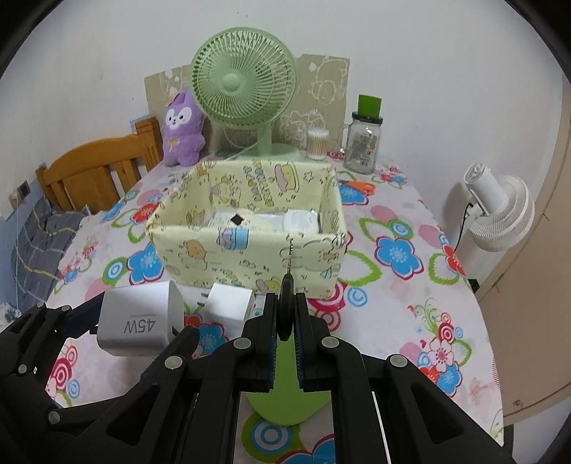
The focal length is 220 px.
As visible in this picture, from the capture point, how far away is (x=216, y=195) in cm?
32.6

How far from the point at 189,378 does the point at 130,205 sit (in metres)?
0.482

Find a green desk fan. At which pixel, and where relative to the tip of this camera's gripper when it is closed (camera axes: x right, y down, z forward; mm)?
(242, 89), offset (-72, -306, 179)

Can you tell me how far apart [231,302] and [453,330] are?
272 mm

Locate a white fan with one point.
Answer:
(500, 213)

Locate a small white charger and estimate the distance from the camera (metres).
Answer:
[231, 303], 0.215 metres

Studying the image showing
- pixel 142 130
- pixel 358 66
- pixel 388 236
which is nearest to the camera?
pixel 388 236

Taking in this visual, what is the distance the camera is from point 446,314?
21.7 cm

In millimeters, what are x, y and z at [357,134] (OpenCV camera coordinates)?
(162, -245, 425)

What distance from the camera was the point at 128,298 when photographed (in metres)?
0.112

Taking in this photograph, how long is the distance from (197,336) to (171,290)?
0.033m

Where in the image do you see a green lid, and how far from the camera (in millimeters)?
(369, 107), 376 millimeters

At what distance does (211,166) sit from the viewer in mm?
295

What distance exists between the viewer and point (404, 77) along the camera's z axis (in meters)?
0.404

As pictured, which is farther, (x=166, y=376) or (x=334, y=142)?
(x=334, y=142)

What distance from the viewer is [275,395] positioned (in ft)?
0.536

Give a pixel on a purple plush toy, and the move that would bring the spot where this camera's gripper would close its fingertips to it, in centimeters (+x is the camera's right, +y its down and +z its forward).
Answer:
(183,130), offset (-26.0, -33.3, 34.2)

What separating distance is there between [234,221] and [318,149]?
1.167 ft

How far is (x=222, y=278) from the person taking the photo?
0.226 metres

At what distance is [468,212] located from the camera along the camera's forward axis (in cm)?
50.5

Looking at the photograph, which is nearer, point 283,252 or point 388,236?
point 283,252

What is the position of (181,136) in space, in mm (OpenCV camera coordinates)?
(-268, -283, 477)
